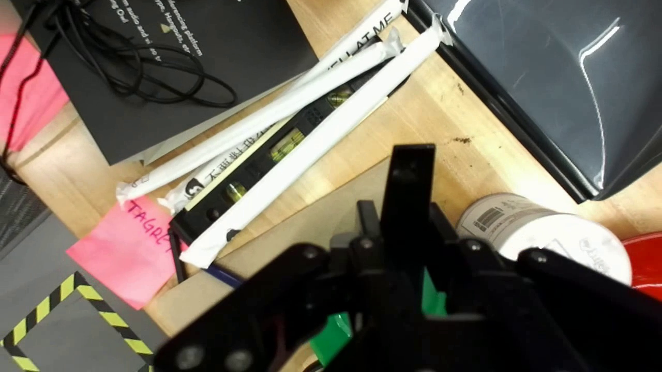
Query: check: width of the pink note at x=126, y=253 < 5 cm?
A. No
B. Yes
Result: A
Query: Please compute the straight-line distance between the spirit level at x=287, y=145 and the black box at x=232, y=51.
A. 8.1 cm
B. 11.7 cm
C. 16.9 cm
D. 5.6 cm
Result: A
Query: In this picture, how far from the camera is the canister among white wrapped sticks at x=320, y=142?
A. 27.5 cm
B. 12.7 cm
Result: A
